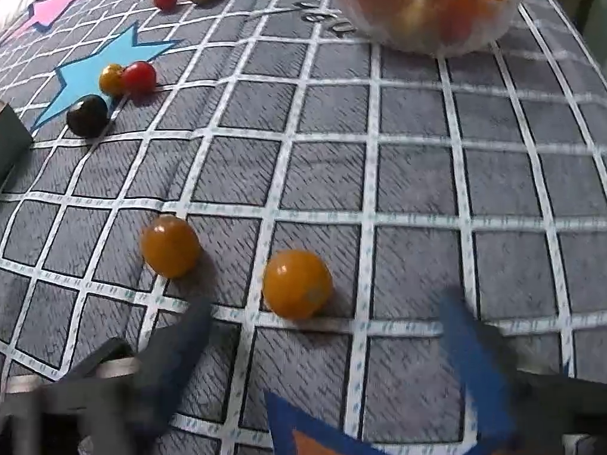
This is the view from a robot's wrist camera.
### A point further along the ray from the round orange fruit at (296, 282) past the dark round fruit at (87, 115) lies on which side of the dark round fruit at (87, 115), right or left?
left

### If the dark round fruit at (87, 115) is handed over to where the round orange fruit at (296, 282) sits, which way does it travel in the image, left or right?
right

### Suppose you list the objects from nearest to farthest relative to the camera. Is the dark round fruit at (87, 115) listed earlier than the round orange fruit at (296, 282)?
no

